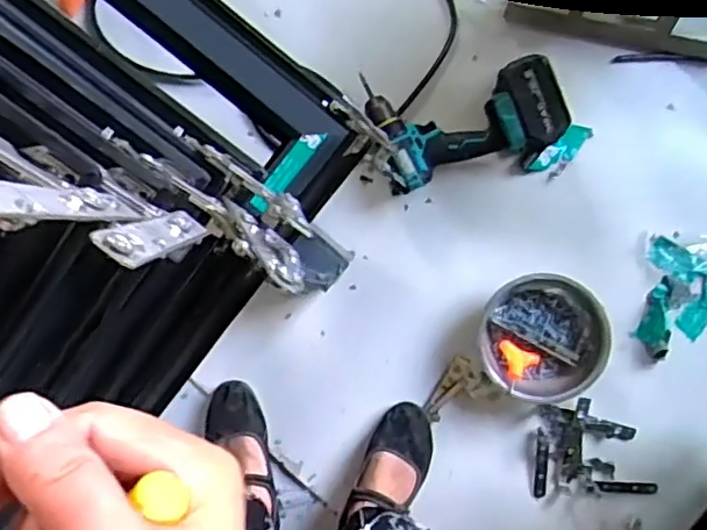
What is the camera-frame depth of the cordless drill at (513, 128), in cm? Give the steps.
Edges: (370, 122), (562, 94)
Physical span parallel to the image plane ≈ 27.1 cm
Span in pixels = √((562 - 370)² + (122 - 94)²) = 194 px
Focal length ≈ 690 px
Depth = focal length · physical span / span in pixels = 690 · 27.1 / 194 = 96.4 cm
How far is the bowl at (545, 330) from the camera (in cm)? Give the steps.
Edges: (477, 338), (612, 338)
Physical span parallel to the image plane ≈ 19.4 cm
Span in pixels = 612 - 477 = 135 px
Depth = focal length · physical span / span in pixels = 690 · 19.4 / 135 = 99.2 cm
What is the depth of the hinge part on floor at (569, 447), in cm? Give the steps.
Edges: (532, 486), (657, 486)
Physical span parallel to the image plane ≈ 18.9 cm
Span in pixels = 657 - 532 = 125 px
Depth = focal length · physical span / span in pixels = 690 · 18.9 / 125 = 104.3 cm
